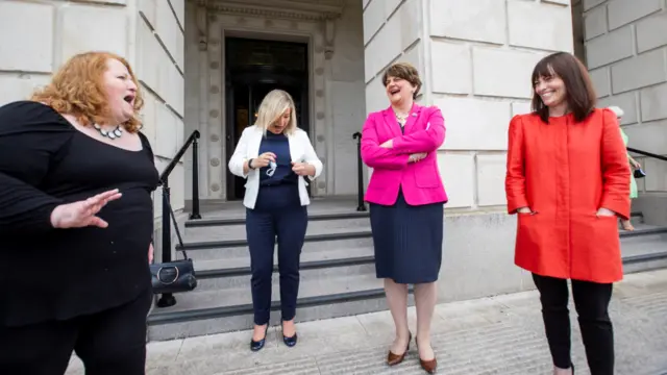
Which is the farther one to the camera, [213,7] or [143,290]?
[213,7]

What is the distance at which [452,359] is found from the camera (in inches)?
85.7

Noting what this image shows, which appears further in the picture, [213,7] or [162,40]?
[213,7]

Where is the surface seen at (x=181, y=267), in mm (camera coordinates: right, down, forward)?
(-1048, 551, 2211)

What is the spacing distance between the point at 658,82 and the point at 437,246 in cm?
553

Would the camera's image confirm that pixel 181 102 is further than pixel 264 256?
Yes

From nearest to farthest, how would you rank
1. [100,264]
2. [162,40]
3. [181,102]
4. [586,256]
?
1. [100,264]
2. [586,256]
3. [162,40]
4. [181,102]

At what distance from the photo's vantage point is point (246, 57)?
716 centimetres

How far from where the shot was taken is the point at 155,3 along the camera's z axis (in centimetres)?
302

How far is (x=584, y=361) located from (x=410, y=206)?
1564mm

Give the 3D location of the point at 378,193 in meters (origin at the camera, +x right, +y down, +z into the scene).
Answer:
(0.30, 0.04, 2.10)

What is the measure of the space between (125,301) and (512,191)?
1837 mm

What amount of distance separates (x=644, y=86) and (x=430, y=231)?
5.58 m

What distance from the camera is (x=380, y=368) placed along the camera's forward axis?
209 centimetres

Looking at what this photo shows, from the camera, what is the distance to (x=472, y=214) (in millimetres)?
3334

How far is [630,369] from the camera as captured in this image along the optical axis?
203 centimetres

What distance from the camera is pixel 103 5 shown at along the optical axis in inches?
101

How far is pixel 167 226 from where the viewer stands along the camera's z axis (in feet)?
8.78

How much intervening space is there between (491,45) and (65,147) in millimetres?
3819

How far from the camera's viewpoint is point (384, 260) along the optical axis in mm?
2102

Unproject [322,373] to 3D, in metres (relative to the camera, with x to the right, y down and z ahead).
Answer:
(-0.07, 1.19, 2.05)

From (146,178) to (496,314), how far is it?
118 inches

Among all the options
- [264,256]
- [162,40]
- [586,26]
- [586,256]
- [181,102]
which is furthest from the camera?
[586,26]
